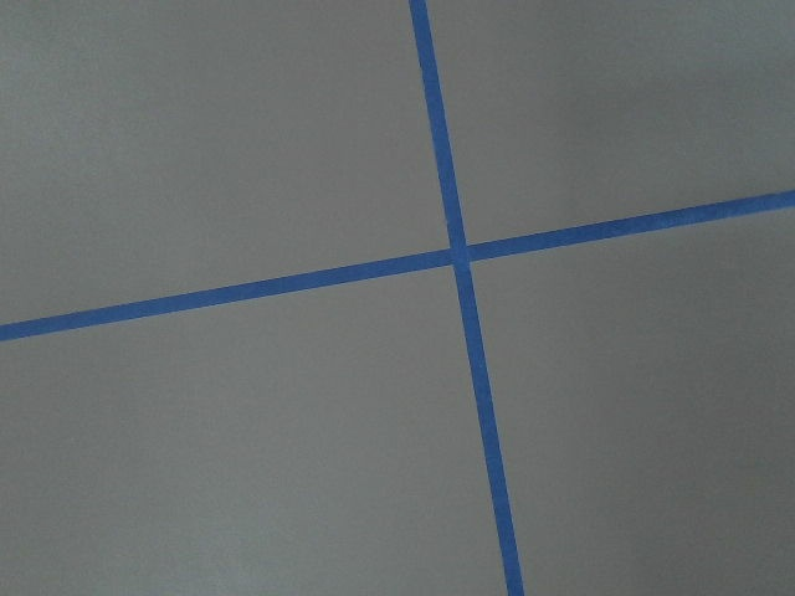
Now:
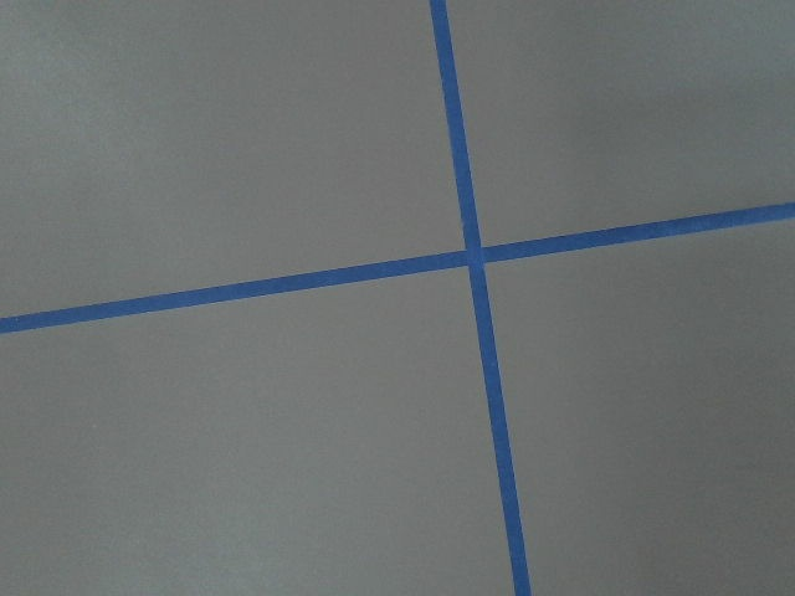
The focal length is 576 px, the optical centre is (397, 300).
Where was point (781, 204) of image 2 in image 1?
[777, 193]
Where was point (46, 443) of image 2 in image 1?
[28, 455]
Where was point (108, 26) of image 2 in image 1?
[77, 26]
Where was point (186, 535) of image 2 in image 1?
[173, 546]
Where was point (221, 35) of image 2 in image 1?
[193, 31]
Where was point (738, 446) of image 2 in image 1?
[735, 444]
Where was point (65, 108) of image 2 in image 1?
[35, 112]
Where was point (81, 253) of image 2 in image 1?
[57, 261]
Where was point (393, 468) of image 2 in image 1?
[381, 474]
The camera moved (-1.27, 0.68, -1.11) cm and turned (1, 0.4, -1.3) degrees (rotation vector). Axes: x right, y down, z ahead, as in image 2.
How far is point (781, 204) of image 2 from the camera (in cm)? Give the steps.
Match in image 1: (777, 193)
Lens distortion: small
Without the rotation = (777, 193) rotated by (-1, -0.4, 1.3) degrees = (772, 212)
Disparity in x = 772 − 781 = -9 px, too small to triangulate
Depth by eye ≈ 35.7 cm
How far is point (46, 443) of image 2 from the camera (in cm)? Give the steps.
Match in image 1: (28, 455)
Lens distortion: small
Without the rotation = (28, 455) rotated by (-1, -0.4, 1.3) degrees = (17, 458)
Disparity in x = 17 − 46 = -29 px
Pixels from centre = 17 − 397 = -380 px
Depth = (focal length × move right − pixels from centre × move ahead) / disparity = (576 × (-1.27) − (-380) × (-1.11)) / (-29) = (-731.52 − 421.8) / (-29) = -1153.32 / (-29) = 39.8 cm
